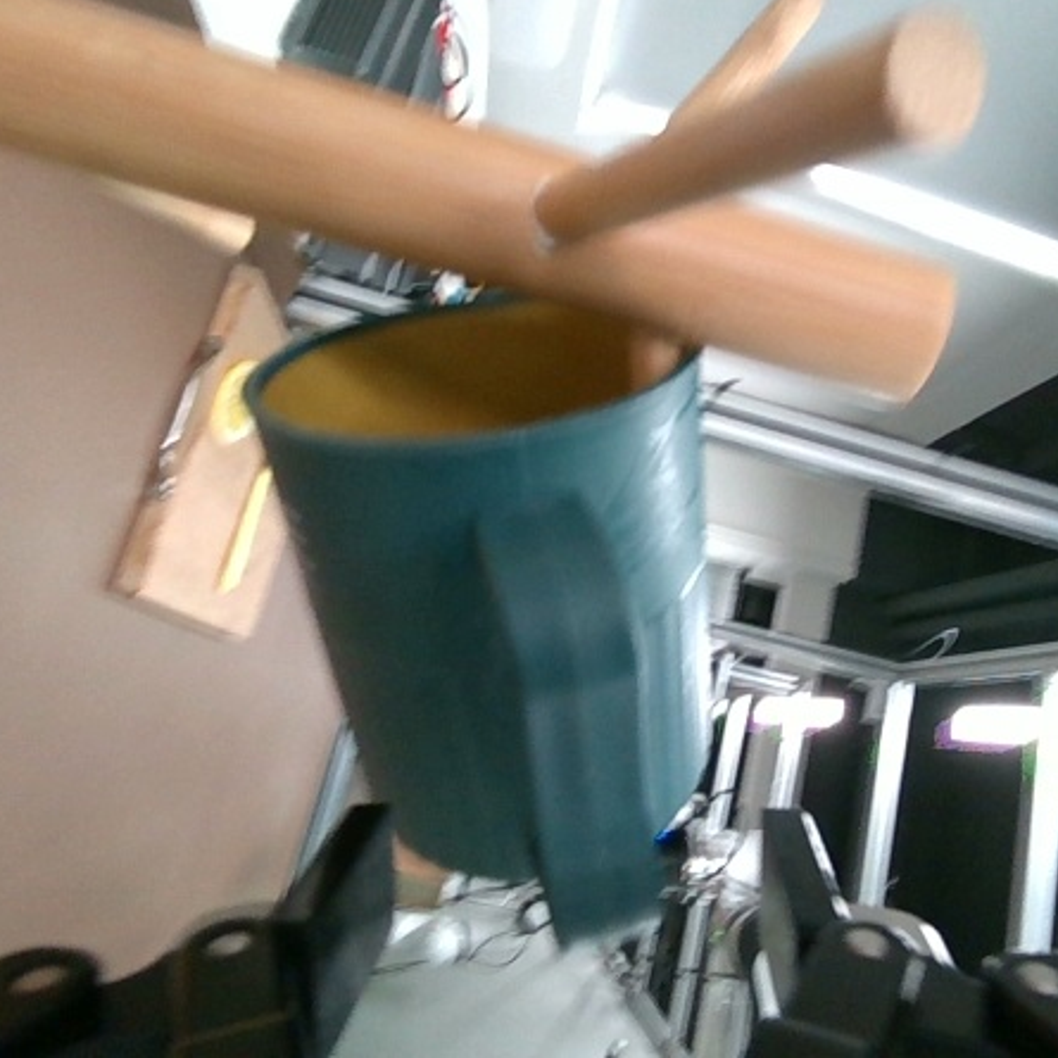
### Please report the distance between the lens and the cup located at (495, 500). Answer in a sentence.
The cup located at (495, 500) lies at roughly 5.1 in from the camera.

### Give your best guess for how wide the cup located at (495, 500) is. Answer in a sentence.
The span of the cup located at (495, 500) from edge to edge is 2.5 in.

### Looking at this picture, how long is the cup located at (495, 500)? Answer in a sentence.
Physically, the cup located at (495, 500) is about 4.2 in in length.

